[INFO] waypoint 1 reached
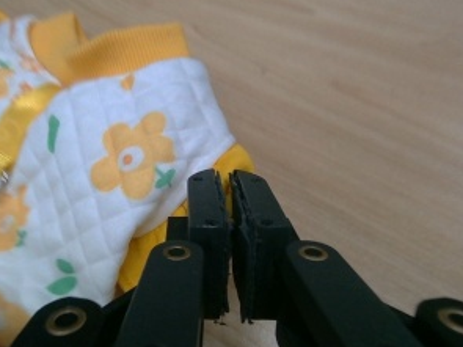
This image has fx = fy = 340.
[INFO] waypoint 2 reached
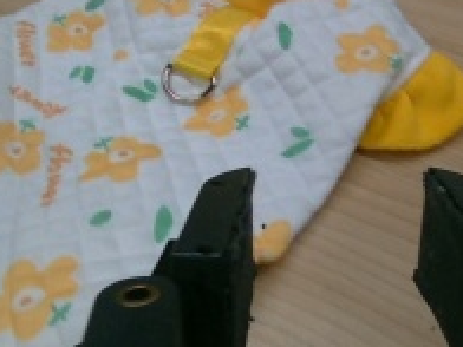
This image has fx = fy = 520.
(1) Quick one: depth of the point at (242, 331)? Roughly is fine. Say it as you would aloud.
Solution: Eight centimetres
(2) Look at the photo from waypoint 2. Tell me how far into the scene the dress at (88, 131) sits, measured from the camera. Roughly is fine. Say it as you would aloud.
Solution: Twenty-two centimetres
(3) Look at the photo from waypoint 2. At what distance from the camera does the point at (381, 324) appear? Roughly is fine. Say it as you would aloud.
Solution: Sixteen centimetres
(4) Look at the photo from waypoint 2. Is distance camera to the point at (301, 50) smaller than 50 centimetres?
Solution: Yes
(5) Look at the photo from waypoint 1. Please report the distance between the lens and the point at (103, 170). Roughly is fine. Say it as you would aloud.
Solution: Ten centimetres
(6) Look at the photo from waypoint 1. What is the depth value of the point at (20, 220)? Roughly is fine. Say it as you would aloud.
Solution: Eleven centimetres
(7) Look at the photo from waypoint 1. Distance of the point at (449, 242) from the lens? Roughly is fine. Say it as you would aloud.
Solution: Fourteen centimetres
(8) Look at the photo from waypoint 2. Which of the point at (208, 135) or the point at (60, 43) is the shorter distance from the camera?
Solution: The point at (208, 135)
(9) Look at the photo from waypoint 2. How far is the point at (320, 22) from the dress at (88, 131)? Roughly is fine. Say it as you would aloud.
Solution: Eleven centimetres
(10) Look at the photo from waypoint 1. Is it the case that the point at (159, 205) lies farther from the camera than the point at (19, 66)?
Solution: No
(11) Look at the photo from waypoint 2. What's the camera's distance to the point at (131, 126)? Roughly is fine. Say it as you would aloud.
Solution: Twenty-one centimetres
